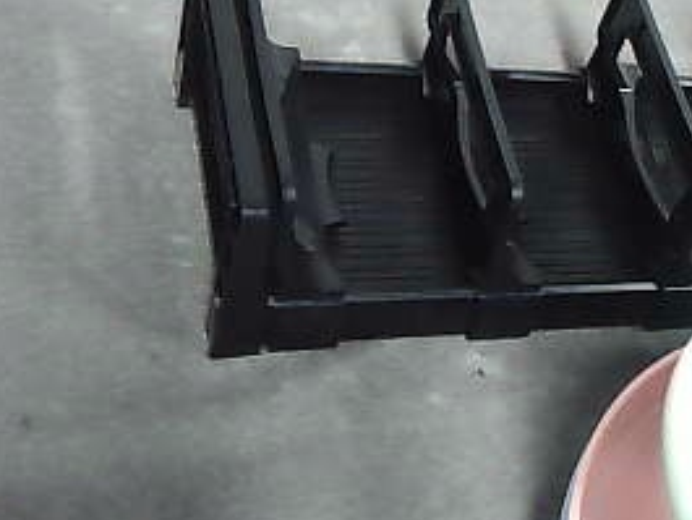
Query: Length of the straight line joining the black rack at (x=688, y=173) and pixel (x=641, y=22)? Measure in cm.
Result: roughly 6.6 cm
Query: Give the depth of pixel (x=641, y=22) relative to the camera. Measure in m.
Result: roughly 0.424 m
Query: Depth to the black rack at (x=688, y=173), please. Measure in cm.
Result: roughly 39.3 cm
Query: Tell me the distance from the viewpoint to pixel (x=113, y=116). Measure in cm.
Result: roughly 44.6 cm
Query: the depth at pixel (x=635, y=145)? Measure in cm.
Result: roughly 45.4 cm
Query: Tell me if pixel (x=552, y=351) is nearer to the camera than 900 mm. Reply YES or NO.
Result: YES
